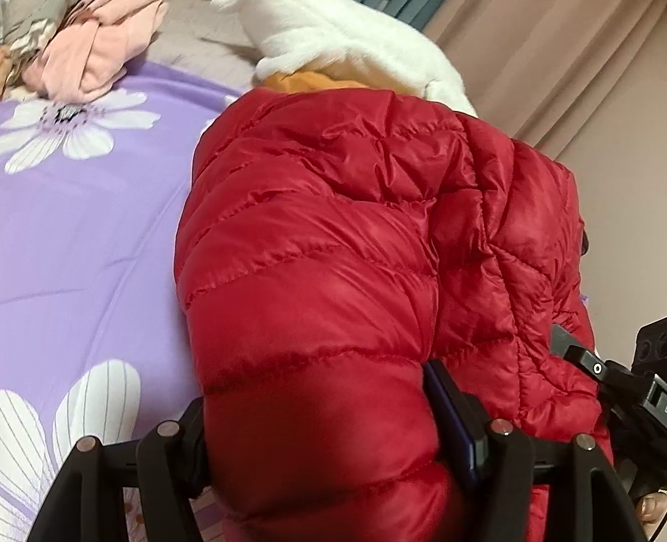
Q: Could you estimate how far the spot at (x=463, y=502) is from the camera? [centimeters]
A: 6.0
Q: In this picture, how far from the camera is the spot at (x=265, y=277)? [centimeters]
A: 9.5
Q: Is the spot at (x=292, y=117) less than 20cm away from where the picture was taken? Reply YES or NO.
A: YES
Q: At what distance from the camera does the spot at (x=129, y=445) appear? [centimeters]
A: 6.4
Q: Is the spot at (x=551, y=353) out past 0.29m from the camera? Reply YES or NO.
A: NO
